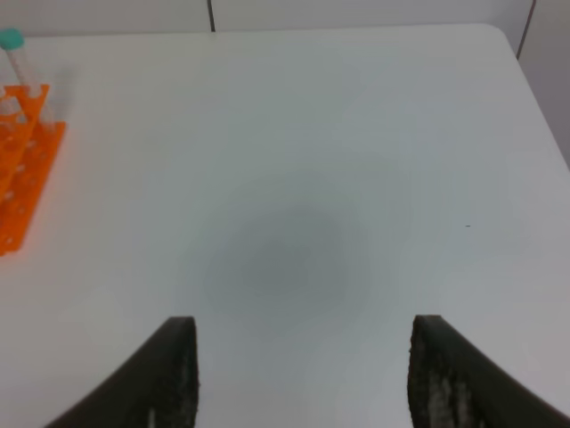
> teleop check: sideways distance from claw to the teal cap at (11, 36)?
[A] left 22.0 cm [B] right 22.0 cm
A
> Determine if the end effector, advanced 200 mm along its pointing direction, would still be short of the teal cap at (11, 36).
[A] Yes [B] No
A
